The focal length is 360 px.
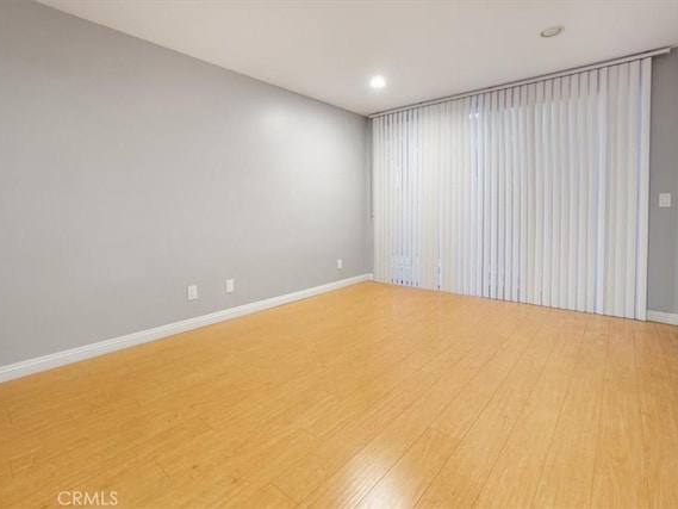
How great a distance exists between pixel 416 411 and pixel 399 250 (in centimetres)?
336

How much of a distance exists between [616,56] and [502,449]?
12.2ft

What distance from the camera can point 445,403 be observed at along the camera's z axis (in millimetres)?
2053

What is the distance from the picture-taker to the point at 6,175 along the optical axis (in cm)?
238

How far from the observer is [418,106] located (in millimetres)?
4758

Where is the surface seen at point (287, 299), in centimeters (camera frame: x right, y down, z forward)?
(-62, 55, 434)

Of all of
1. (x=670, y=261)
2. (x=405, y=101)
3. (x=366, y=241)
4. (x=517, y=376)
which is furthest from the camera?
(x=366, y=241)

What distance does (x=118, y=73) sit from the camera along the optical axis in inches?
112

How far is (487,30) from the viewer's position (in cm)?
281

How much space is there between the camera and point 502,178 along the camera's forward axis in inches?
163

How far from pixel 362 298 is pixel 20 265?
324 centimetres

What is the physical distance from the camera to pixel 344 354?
2.78m

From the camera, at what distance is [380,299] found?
443 centimetres

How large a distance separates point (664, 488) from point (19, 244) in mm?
3741

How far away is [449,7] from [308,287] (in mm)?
3252

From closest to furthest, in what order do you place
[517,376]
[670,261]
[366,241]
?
[517,376] → [670,261] → [366,241]

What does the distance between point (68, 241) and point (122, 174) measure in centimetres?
65

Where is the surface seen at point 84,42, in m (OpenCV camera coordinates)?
(-1.88, -1.57, 2.67)

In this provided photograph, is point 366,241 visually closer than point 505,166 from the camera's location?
No

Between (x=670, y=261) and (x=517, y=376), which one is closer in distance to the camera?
(x=517, y=376)

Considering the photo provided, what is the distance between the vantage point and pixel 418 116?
4.79 meters

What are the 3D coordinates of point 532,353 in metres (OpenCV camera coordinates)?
(1.49, 0.76, 2.73)
